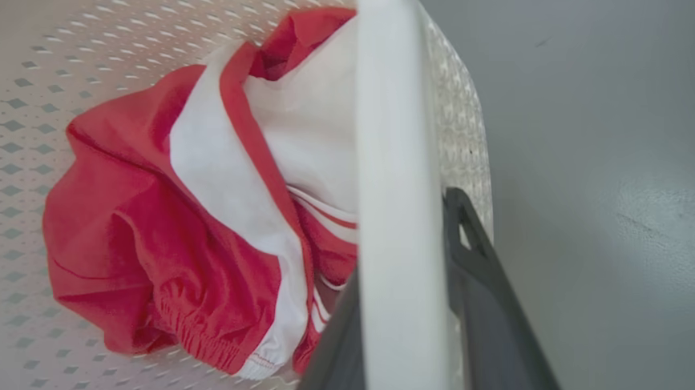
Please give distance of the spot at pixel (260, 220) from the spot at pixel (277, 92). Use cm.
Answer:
5.3
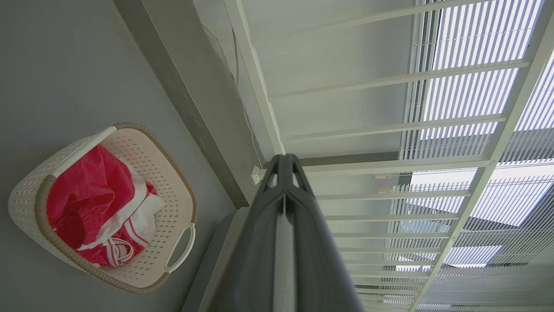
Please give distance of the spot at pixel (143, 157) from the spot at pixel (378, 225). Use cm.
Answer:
126.7
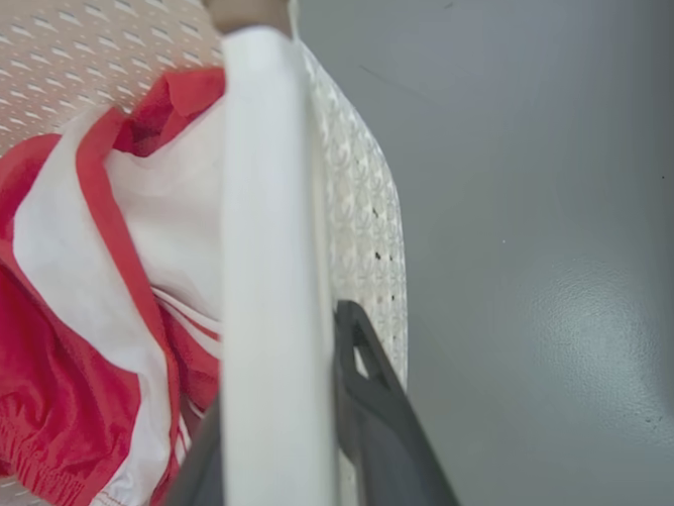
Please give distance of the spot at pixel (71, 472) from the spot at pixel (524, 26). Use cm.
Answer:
25.0
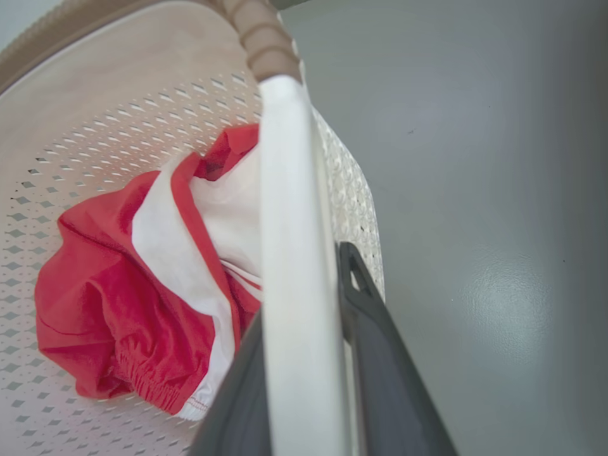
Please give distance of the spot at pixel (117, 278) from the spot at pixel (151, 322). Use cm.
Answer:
3.4
